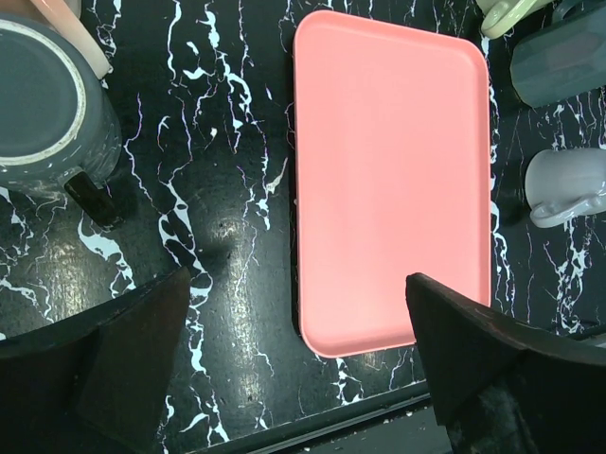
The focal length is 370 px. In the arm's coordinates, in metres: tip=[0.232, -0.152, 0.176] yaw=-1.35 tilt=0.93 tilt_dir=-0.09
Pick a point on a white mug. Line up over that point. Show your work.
White mug: at (564, 186)
Spot straight below the gripper: (224, 254)
Offset right in the picture ≈ 0.358 m
Offset up in the picture ≈ 0.072 m
Picture right, in the arm's axes = (cos(yaw), sin(yaw)) = (cos(-1.35), sin(-1.35)) = (0.219, -0.976)
Picture up, in the arm's axes = (-sin(yaw), cos(yaw)) = (0.976, 0.219)
Move = offset right · picture right + offset up · picture up = 0.358 · (0.219, -0.976) + 0.072 · (0.976, 0.219) = (0.149, -0.334) m
Goal = tip + move = (0.232, -0.152) + (0.149, -0.334) = (0.381, -0.486) m
Distance to move = √(0.149² + (-0.334)²) = 0.366 m
Lined up to begin with (within 0.02 m)? 0.366 ≥ 0.02, so no
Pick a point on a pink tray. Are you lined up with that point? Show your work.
Pink tray: at (392, 96)
Spot straight below the gripper: (224, 254)
Offset right in the picture ≈ 0.159 m
Offset up in the picture ≈ 0.153 m
Picture right, in the arm's axes = (cos(yaw), sin(yaw)) = (cos(-1.35), sin(-1.35)) = (0.219, -0.976)
Picture up, in the arm's axes = (-sin(yaw), cos(yaw)) = (0.976, 0.219)
Move = offset right · picture right + offset up · picture up = 0.159 · (0.219, -0.976) + 0.153 · (0.976, 0.219) = (0.184, -0.122) m
Goal = tip + move = (0.232, -0.152) + (0.184, -0.122) = (0.416, -0.274) m
Distance to move = √(0.184² + (-0.122)²) = 0.221 m
Lined up (within 0.02 m)? 0.221 ≥ 0.02, so no
